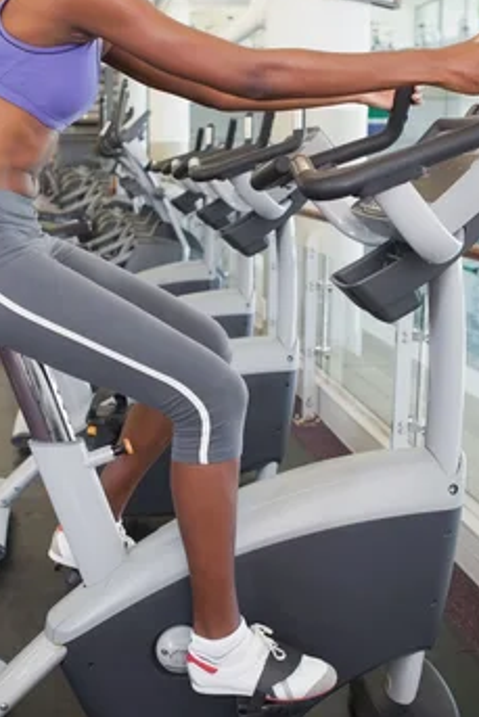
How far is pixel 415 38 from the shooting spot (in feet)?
42.3

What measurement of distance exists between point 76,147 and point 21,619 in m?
7.04

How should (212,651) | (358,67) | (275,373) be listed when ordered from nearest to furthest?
(358,67), (212,651), (275,373)

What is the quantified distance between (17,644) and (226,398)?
3.48ft

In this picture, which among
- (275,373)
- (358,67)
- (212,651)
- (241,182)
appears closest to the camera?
(358,67)

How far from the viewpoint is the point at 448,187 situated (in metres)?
1.47

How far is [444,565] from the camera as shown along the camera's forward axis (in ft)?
5.68

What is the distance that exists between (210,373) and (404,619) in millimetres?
625

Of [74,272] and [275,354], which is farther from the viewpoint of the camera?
[275,354]

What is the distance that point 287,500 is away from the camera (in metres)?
1.70

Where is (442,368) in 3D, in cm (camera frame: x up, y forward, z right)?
(-2, 165, 36)

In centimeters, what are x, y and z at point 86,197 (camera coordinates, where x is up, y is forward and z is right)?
(101, 570, -95)

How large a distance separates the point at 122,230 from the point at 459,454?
3384 mm

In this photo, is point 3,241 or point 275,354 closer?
point 3,241

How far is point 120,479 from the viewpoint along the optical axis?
2127 millimetres

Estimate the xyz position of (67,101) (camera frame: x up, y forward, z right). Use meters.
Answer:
(0.42, 1.47, -0.28)

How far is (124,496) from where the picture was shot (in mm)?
2161

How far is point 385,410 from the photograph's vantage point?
3.46 meters

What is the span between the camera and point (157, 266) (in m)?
4.41

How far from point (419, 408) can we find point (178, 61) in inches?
71.2

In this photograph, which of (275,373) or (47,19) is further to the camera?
(275,373)

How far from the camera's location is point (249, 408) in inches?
108

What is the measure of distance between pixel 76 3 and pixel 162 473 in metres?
1.69
